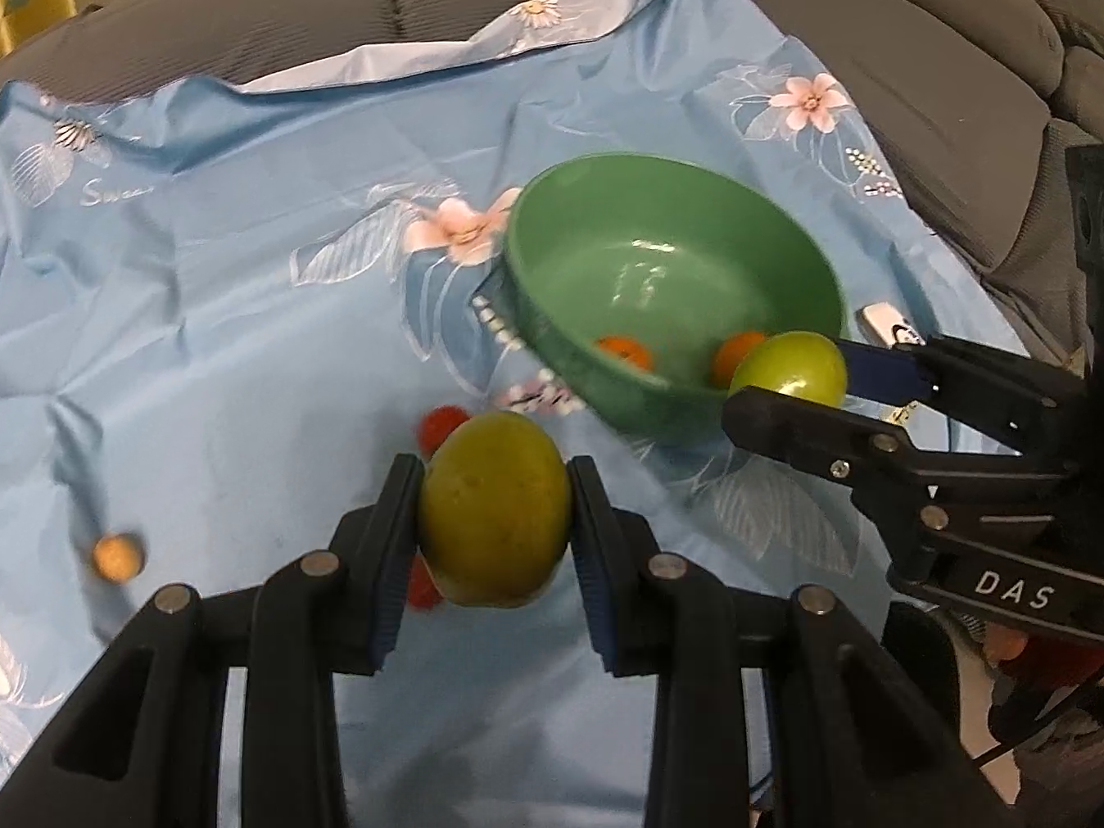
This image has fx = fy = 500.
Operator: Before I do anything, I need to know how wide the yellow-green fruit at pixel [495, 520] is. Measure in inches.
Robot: 1.2 inches.
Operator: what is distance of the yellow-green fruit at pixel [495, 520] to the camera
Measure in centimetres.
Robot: 9.3 centimetres.
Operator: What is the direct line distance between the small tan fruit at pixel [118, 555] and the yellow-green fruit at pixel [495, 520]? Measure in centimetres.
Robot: 23.1 centimetres.
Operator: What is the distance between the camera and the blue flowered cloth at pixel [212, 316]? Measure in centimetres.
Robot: 28.4 centimetres.
